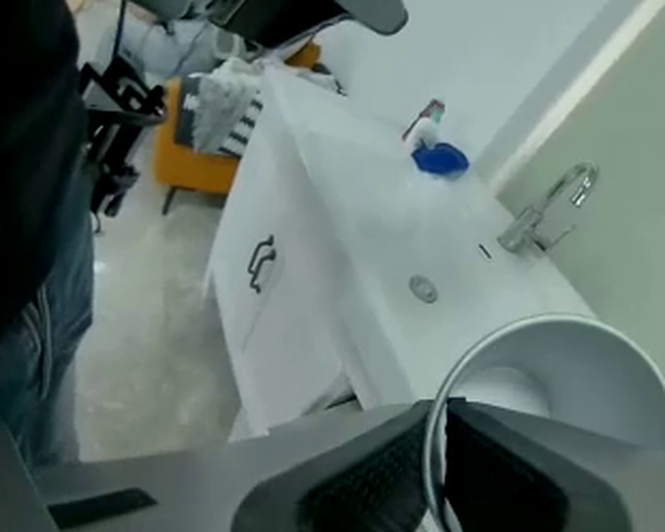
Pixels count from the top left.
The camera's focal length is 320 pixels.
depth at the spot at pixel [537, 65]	59.2 centimeters
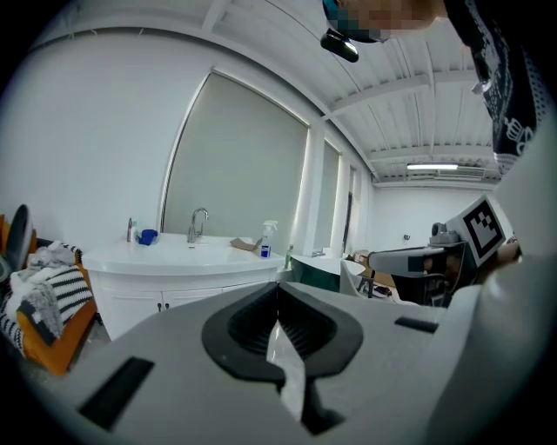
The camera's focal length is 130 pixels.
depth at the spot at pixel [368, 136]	220.6 centimeters
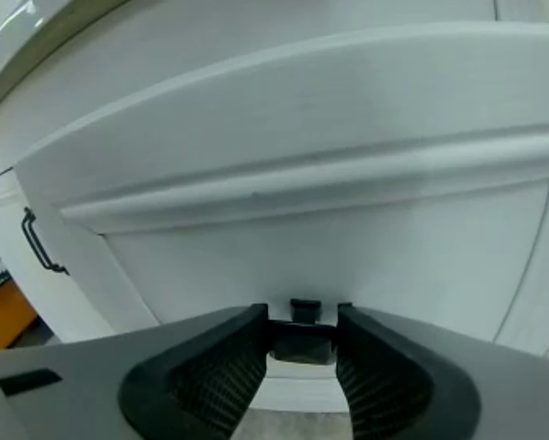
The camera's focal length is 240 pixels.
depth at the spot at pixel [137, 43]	14.6 centimeters
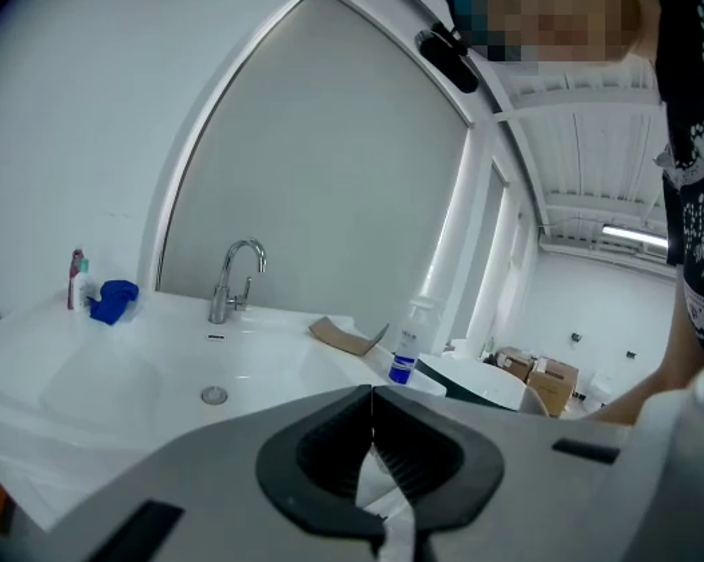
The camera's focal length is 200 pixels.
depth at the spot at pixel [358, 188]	98.1 centimeters
